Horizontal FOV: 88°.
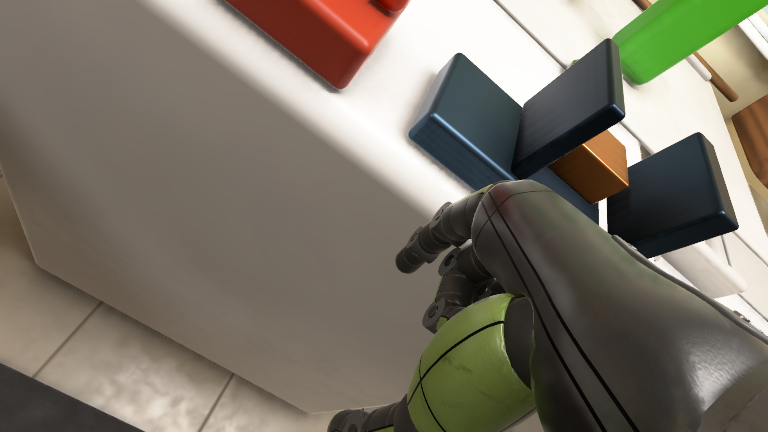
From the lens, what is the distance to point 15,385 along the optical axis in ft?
2.63

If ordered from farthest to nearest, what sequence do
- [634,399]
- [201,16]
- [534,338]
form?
[201,16] > [534,338] > [634,399]

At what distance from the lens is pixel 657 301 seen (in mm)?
74

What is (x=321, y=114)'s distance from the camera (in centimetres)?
30.7

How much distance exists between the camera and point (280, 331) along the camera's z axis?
0.67 m

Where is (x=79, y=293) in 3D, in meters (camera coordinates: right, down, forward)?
(-0.716, 0.182, 0.937)

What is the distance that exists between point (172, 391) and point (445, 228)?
1.03 meters

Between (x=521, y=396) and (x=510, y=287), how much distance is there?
1.04 inches

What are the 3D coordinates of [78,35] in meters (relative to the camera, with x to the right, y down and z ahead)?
(-0.248, -0.147, 0.324)

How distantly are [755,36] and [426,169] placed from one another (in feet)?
6.81

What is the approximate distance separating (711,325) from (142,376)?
1126 millimetres

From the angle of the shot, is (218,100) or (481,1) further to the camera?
(481,1)

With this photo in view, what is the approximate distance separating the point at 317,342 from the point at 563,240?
0.61 m

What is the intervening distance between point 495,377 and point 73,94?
463 mm

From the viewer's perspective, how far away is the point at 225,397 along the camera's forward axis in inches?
39.64

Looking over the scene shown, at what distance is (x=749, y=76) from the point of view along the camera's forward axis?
1.80 metres

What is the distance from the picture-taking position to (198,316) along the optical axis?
76.7 cm

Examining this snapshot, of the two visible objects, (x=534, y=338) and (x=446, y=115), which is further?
(x=446, y=115)

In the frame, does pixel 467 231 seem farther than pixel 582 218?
Yes

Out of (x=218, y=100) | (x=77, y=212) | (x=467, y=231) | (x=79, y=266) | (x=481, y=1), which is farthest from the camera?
(x=79, y=266)

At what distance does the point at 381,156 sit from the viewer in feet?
1.05

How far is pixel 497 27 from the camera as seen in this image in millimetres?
524

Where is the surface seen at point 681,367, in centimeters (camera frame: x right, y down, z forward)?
(4.7, 2.4, 6.3)
